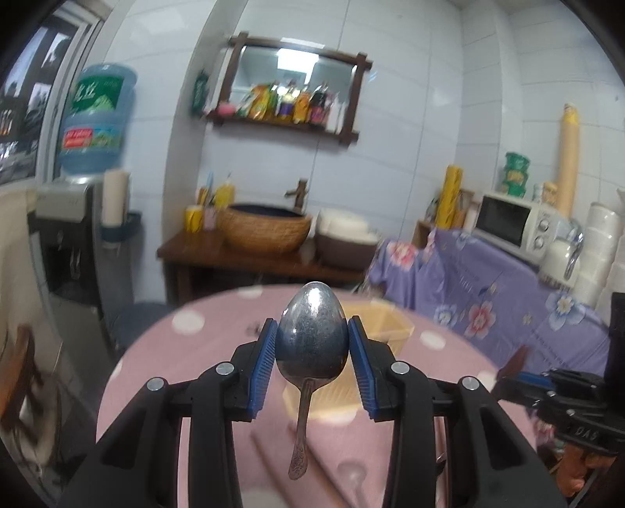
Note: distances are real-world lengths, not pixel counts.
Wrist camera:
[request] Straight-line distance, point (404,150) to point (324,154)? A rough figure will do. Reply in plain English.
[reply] Estimated: 48 cm.
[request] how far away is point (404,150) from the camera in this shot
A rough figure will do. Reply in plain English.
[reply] Around 121 cm.
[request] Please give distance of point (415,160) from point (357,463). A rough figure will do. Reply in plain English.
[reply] About 144 cm, straight-line.
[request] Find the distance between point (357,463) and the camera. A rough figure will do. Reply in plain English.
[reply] The camera is 22 cm from point (357,463).
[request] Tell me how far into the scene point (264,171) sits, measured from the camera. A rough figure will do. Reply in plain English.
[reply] About 114 cm from the camera.
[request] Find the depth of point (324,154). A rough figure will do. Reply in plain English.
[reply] Looks like 116 cm.
